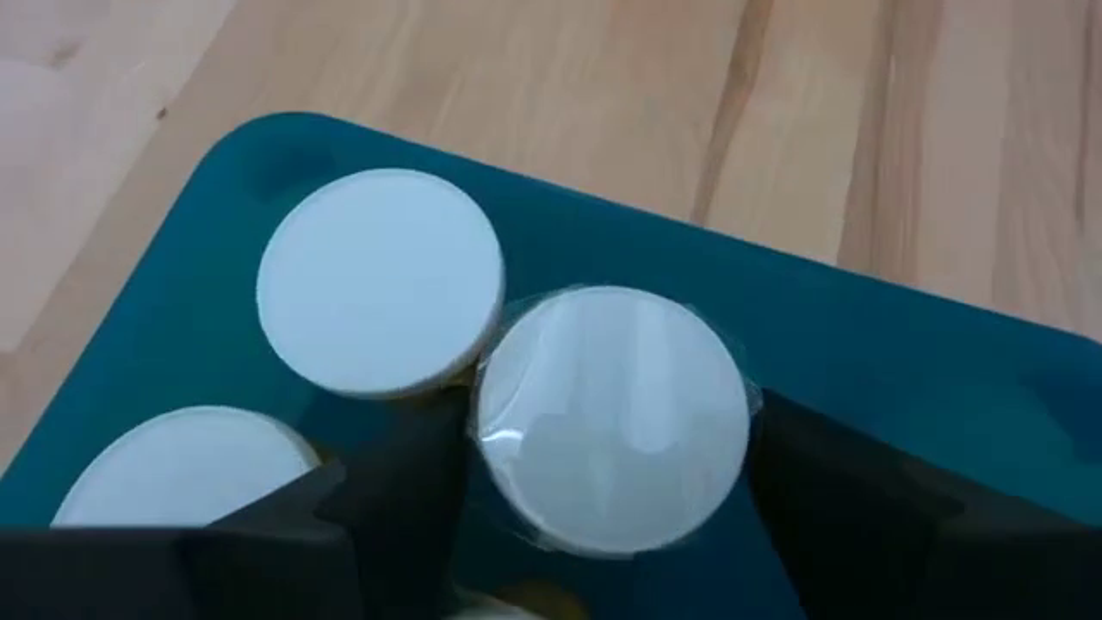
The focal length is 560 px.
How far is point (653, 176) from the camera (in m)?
0.19
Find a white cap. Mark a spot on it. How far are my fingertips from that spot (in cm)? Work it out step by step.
Where the fingertips would meet: at (607, 412), depth ~ 11.0 cm
White cap: at (381, 283), depth ~ 10.1 cm
Forward = object depth - fingertip depth = 10.1 - 11.0 = -0.9 cm
Right of the fingertips ~ -4.2 cm
Down from the fingertips ~ -2.5 cm
Total distance = sqrt(forward**2 + right**2 + down**2) = sqrt((-0.9)**2 + (-4.2)**2 + (-2.5)**2) = 5.0 cm
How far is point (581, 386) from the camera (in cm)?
8.8
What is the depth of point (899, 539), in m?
0.06
